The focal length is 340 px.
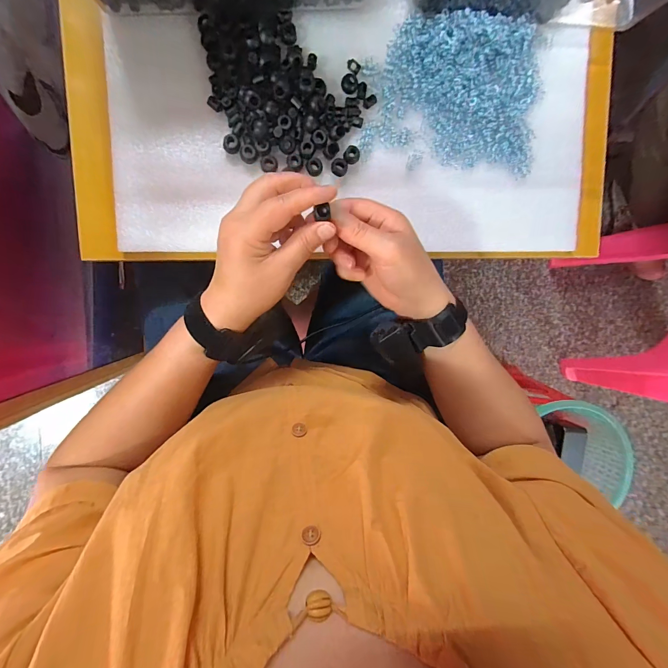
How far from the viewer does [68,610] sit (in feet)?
0.546

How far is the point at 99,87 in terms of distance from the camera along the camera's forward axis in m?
0.330

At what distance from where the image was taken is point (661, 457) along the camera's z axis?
0.999 metres

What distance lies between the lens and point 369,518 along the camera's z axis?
21.7 cm

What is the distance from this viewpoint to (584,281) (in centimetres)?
92.0

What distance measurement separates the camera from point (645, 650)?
17.7 centimetres

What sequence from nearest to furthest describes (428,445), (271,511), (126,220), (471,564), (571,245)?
(471,564) → (271,511) → (428,445) → (126,220) → (571,245)

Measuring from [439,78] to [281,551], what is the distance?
45.1 centimetres

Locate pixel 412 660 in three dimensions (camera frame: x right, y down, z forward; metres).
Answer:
(0.039, 0.163, 0.168)

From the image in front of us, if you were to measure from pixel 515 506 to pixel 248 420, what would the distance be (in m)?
0.211

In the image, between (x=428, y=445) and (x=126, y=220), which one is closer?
(x=428, y=445)

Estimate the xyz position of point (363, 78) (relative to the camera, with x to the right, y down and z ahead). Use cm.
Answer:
(3.1, -26.8, 35.7)

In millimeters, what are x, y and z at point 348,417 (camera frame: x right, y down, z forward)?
(12, 72, 287)

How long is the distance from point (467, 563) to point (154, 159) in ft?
1.423

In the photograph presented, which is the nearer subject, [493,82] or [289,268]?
[289,268]

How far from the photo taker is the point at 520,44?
357mm

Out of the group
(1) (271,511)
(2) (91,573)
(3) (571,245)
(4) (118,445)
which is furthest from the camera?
(3) (571,245)

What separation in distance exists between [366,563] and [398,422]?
0.346ft

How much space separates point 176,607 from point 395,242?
28.3 cm

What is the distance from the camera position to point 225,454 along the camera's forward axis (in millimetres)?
249

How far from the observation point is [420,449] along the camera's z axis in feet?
0.867

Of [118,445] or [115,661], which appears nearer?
[115,661]

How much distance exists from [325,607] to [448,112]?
0.445 metres
